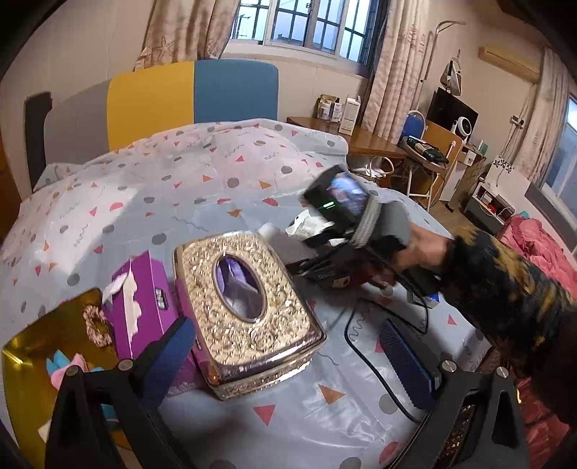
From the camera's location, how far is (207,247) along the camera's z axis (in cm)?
24.3

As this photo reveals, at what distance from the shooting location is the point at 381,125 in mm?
1228

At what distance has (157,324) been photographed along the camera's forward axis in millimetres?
133

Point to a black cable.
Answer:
[364,359]

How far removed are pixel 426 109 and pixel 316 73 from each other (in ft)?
4.236

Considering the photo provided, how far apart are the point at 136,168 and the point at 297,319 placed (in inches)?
27.20

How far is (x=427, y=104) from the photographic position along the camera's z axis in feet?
4.728

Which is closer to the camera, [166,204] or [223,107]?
[166,204]

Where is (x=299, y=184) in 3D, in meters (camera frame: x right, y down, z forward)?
(0.032, -0.169, 0.534)

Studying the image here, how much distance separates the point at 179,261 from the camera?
0.226 meters

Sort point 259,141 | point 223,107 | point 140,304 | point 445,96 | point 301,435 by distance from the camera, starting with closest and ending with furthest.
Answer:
1. point 140,304
2. point 301,435
3. point 259,141
4. point 223,107
5. point 445,96

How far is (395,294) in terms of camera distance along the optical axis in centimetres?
36.5

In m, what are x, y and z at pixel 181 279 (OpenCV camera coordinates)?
(-0.109, 0.029, 0.210)

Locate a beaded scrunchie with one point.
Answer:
(95,324)

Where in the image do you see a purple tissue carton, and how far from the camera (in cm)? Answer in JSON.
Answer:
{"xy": [140, 307], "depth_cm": 14.3}

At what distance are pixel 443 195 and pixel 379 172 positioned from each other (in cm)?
125.6

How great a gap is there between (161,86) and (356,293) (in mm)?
983

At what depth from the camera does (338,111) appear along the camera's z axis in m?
1.166

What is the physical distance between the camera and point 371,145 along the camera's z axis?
97.3cm

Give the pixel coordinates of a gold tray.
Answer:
(40, 346)

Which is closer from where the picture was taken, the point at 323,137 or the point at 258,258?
the point at 258,258
